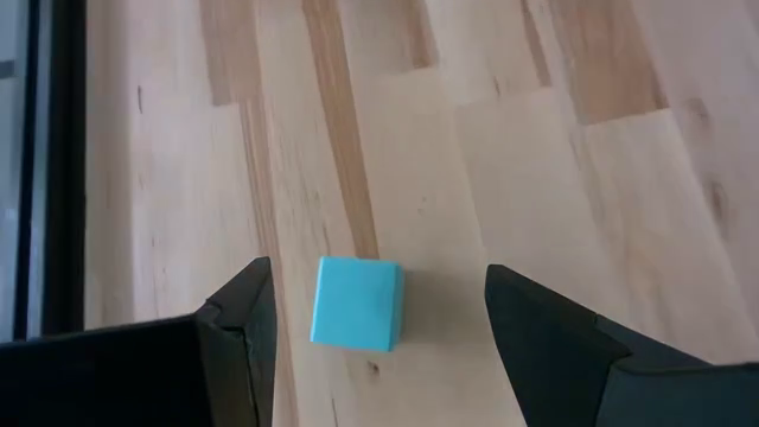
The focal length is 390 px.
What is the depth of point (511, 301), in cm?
8.9
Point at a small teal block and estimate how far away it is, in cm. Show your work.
Pixel: (355, 305)
Edge pixels: (353, 349), (362, 258)
Apparent size = sqrt((362 - 353)**2 + (349 - 258)**2) = 91 px
True size ~ 3.1 cm
Depth = focal length * true size / apparent size = 390 * 3.1 / 91 = 13.3 cm
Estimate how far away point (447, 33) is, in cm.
17.9
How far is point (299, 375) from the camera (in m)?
0.155
